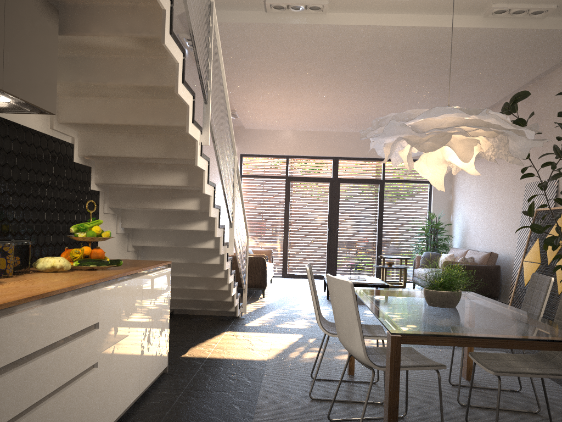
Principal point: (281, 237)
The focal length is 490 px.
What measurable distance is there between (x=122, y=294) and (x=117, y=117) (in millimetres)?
1163

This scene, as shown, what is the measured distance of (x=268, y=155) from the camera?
1156 centimetres

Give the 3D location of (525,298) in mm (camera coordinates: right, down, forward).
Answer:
(1821, 453, 3620)

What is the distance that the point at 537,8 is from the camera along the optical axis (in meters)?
4.95

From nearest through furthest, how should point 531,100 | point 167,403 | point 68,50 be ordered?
point 68,50 < point 167,403 < point 531,100

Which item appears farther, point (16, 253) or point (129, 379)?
point (129, 379)

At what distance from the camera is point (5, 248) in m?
2.36

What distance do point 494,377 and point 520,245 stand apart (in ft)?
13.4

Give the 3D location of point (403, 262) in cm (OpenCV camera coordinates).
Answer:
(291, 60, 1156)

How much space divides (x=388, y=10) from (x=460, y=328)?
13.2 feet

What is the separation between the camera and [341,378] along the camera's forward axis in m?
2.96

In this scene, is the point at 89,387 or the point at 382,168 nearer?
the point at 89,387

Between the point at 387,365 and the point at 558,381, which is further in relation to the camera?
the point at 558,381

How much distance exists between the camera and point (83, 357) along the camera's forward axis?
7.60ft

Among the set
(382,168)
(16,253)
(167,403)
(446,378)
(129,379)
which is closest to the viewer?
(16,253)

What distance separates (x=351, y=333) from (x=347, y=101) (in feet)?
21.5

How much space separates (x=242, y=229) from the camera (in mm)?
5758

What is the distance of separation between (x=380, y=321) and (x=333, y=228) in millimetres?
9044

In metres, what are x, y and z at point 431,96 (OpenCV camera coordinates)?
(2.47, -2.31, 7.98)

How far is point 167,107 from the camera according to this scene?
3.13 meters

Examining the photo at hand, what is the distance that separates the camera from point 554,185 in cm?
672

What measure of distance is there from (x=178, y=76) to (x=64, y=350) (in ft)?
5.25

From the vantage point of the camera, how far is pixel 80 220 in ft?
11.6
